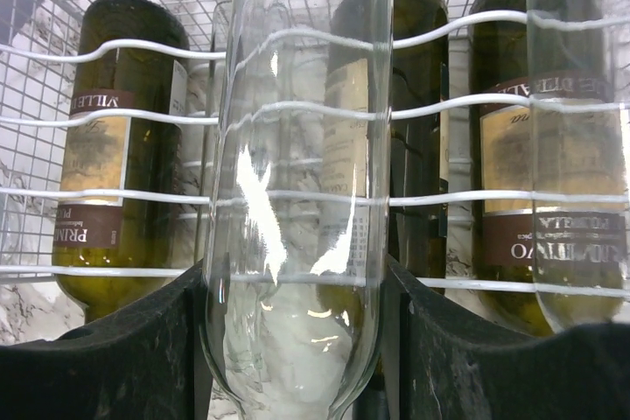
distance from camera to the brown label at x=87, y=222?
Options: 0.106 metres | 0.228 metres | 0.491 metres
0.228 metres
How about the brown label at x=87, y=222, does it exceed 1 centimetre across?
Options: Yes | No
Yes
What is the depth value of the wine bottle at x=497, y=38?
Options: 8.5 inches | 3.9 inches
8.5 inches
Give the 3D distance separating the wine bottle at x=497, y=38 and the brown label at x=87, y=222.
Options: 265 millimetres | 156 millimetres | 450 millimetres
265 millimetres
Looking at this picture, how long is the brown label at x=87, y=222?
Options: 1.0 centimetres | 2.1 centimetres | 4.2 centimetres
4.2 centimetres
